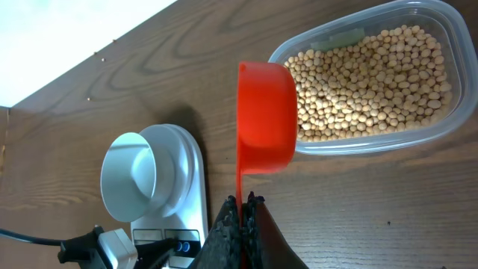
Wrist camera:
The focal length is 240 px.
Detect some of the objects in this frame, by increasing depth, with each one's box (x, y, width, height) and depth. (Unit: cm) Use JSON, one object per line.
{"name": "clear plastic container", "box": [269, 0, 209, 155], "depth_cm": 19.1}
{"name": "white kitchen scale", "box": [131, 124, 77, 144], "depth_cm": 34.3}
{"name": "white plastic cup", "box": [101, 132, 73, 90], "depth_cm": 37.9}

